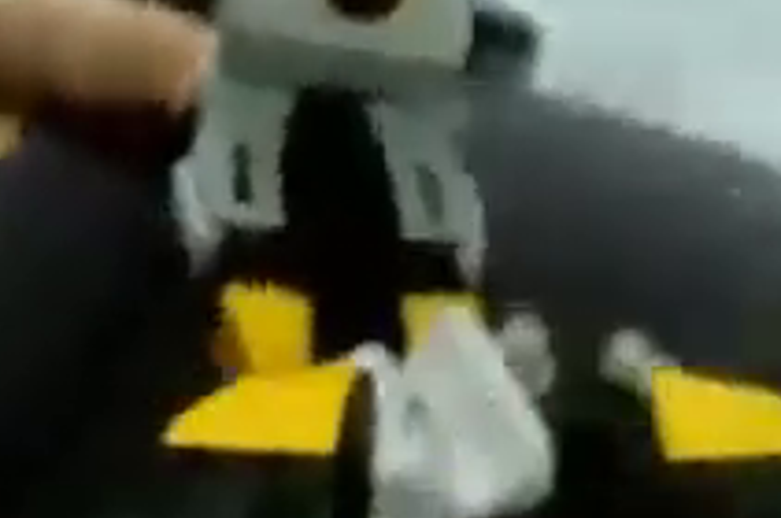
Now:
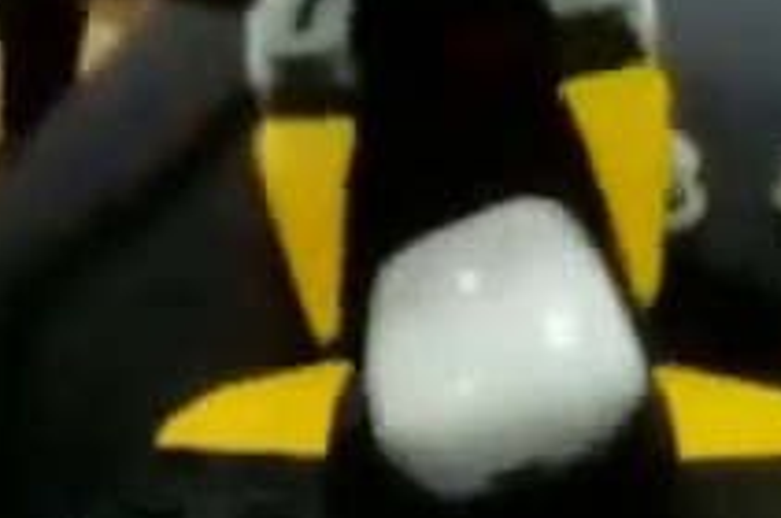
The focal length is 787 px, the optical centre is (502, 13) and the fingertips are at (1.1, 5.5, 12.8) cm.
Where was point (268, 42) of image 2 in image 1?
[207, 200]
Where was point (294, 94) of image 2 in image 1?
[239, 257]
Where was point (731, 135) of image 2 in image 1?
[558, 309]
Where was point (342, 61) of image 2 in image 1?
[279, 233]
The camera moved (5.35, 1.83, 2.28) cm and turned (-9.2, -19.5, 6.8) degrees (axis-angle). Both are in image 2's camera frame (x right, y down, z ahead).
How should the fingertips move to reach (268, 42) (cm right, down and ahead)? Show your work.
Match in image 1: (207, 200)
Lens distortion: noticeable, but triangulation still works here
Without the rotation = (207, 200) rotated by (9.2, 19.5, -6.8) degrees = (506, 78)
Parallax in x = 506 - 268 = 238 px
Pixels from centre = 506 - 502 = 4 px
Depth = (focal length · move right - pixels from centre · move ahead) / parallax = (787 · 5.35 - 4 · 2.28) / 238 = (4210.45 - 9.12) / 238 = 4201.33 / 238 = 17.7 cm
Right of the camera ≈ -5.4 cm
Down from the camera ≈ 0.7 cm
Offset = (right, down, depth) - fingertips = (-5.4, 0.7, 17.7) - (1.1, 5.5, 12.8) = (-6.5, -4.8, 4.9) cm
Between the fingers? no
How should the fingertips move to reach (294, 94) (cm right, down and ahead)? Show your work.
Match in image 1: (239, 257)
Lens distortion: noticeable, but triangulation still works here
Without the rotation = (239, 257) rotated by (9.2, 19.5, -6.8) degrees = (541, 127)
Parallax in x = 541 - 294 = 247 px
Pixels from centre = 541 - 502 = 39 px
Depth = (focal length · move right - pixels from centre · move ahead) / parallax = (787 · 5.35 - 39 · 2.28) / 247 = (4210.45 - 88.92) / 247 = 4121.53 / 247 = 16.7 cm
Right of the camera = (x - centre x) · depth / focal length = (294 - 502) · 16.7 / 787 = -4.4 cm
Down from the camera = (y - centre y) · depth / focal length = (94 - 13) · 16.7 / 787 = 1.7 cm
Offset = (right, down, depth) - fingertips = (-4.4, 1.7, 16.7) - (1.1, 5.5, 12.8) = (-5.5, -3.8, 3.9) cm
Between the fingers? no
